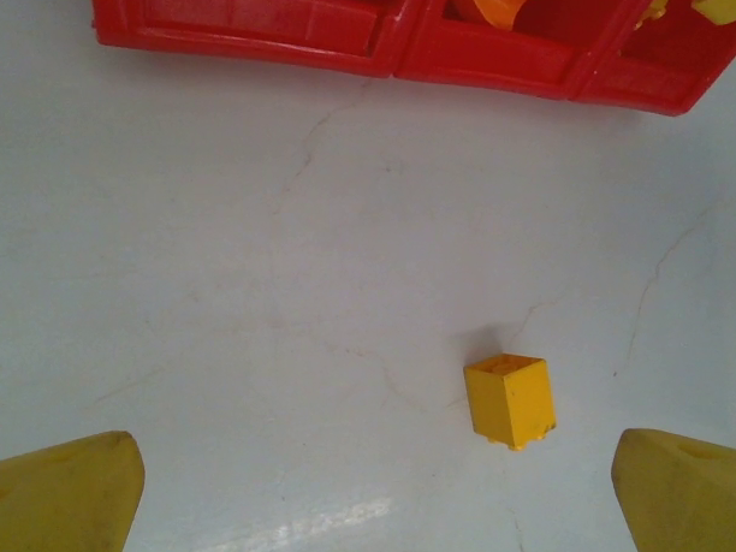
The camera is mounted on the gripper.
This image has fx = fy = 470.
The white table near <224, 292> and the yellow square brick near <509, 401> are 15.0 centimeters apart.
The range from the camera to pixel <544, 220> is 29.9 centimeters.
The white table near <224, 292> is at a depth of 20.4 centimeters.
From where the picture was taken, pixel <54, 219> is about 17.6 centimeters away.
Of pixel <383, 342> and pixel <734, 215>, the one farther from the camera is pixel <734, 215>.
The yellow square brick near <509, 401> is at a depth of 24.0 centimeters.
